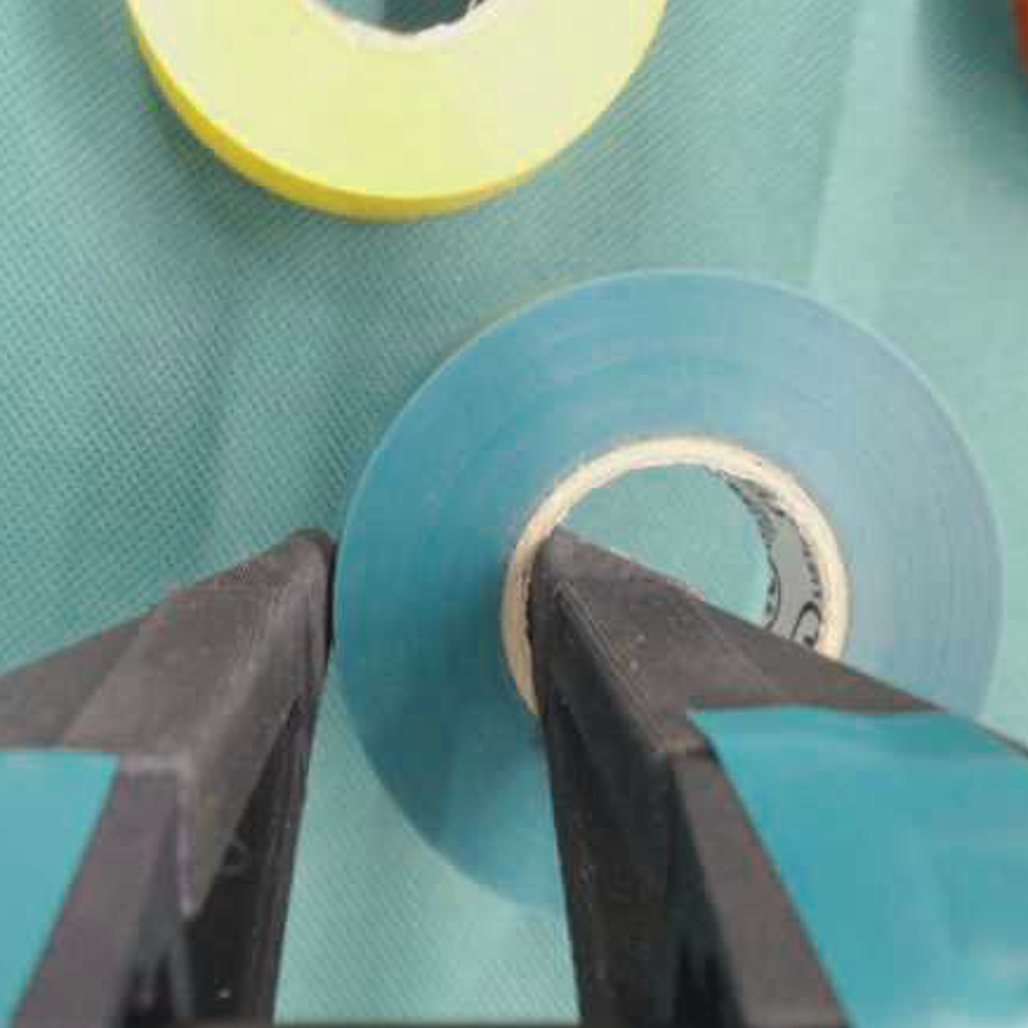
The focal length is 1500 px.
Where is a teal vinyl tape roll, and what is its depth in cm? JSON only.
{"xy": [741, 378], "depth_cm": 14.7}
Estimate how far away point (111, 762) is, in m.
0.088
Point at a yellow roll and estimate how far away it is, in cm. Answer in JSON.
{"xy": [359, 119], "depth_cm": 19.4}
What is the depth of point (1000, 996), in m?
0.066
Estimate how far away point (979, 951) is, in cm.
6.8
